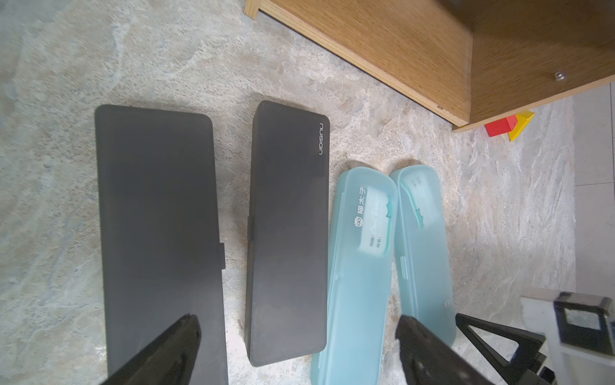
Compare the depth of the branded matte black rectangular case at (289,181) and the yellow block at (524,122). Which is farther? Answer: yellow block
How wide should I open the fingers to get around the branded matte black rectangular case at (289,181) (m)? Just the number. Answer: 0.070
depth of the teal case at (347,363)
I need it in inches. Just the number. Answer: 8.0
